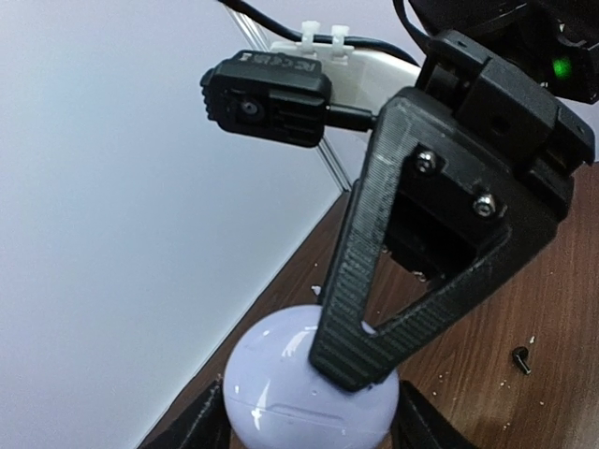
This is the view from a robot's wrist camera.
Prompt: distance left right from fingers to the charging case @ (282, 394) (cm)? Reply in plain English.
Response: The TCP must translate sideways to align with the charging case @ (282, 394), by 0.7 centimeters to the left.

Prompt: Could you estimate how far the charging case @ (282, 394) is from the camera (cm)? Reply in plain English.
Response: In camera coordinates, the charging case @ (282, 394) has a depth of 7.3 centimeters.

